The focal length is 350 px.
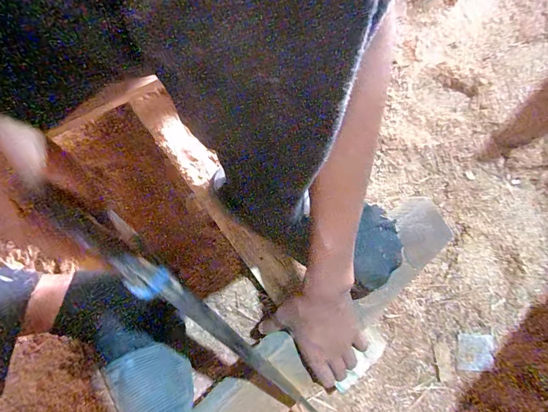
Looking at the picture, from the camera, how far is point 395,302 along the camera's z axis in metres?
0.502

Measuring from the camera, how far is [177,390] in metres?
0.402

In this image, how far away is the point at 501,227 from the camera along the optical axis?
0.520 meters

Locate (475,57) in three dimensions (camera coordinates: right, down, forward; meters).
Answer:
(0.337, -0.247, 0.583)

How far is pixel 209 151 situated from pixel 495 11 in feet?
1.881

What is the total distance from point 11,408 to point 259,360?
33.0 centimetres

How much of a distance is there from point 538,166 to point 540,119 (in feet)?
0.244

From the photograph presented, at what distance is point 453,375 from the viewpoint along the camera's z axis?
19.13 inches

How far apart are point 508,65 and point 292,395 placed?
2.036 feet

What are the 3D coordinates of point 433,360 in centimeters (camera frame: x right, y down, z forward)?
(22.3, 21.5, 48.9)

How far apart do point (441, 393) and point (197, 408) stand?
0.329 metres

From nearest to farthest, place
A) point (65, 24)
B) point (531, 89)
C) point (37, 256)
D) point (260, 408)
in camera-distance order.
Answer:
point (65, 24)
point (260, 408)
point (37, 256)
point (531, 89)

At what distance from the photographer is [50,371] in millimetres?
469

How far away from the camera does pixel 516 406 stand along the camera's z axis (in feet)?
1.576

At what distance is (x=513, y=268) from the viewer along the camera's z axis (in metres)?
0.492

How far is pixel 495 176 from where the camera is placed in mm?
546

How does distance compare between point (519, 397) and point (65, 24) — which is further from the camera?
point (519, 397)

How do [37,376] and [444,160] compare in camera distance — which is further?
[444,160]

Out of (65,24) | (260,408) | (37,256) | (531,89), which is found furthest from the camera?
(531,89)

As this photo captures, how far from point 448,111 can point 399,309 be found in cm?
32.4

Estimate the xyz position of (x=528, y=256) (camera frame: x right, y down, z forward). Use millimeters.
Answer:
(354, 70, 487)

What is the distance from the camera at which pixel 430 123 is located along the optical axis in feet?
1.854

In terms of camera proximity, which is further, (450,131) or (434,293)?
(450,131)
